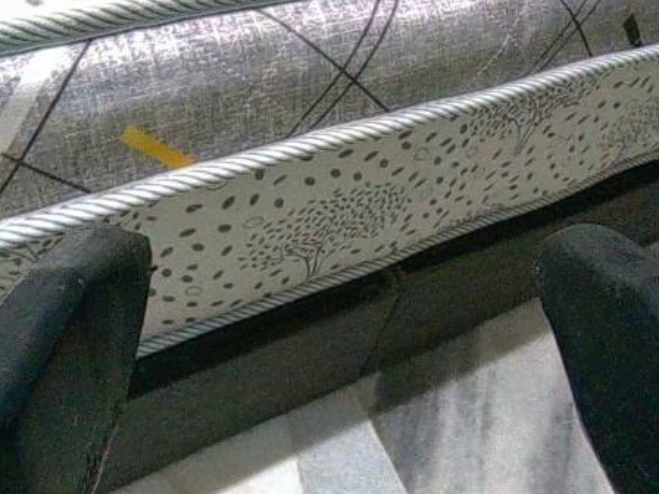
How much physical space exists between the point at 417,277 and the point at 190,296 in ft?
0.601

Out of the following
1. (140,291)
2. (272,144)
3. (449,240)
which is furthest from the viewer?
(449,240)

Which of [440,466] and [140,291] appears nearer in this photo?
[140,291]

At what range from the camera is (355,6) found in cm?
24.8

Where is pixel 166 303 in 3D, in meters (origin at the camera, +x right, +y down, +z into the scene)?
(-0.085, 0.029, 0.310)

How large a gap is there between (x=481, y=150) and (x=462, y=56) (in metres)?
0.074

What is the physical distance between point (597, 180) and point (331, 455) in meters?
0.328

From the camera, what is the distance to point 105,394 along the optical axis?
8.3 centimetres

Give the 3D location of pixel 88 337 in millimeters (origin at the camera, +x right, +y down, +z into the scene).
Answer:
(-30, 11, 74)

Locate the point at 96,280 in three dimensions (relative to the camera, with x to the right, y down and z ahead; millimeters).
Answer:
(-30, 4, 75)

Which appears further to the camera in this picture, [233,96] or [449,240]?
[449,240]

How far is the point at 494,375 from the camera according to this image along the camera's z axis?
2.064ft

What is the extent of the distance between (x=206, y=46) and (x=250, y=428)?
0.402m

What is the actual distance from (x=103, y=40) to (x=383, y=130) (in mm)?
130

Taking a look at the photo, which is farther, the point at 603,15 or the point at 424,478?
the point at 424,478

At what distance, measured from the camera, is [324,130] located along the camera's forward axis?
0.268 m

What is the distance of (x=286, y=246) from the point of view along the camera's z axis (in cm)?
32.1

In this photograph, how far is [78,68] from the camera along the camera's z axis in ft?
0.670

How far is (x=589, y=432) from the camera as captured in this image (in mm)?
91

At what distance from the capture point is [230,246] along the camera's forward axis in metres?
0.294

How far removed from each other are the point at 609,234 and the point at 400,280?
0.339 meters

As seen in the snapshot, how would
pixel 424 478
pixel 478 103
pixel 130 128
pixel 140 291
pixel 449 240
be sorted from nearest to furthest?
pixel 140 291, pixel 130 128, pixel 478 103, pixel 449 240, pixel 424 478

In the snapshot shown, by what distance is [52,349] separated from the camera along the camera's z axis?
6.4 centimetres
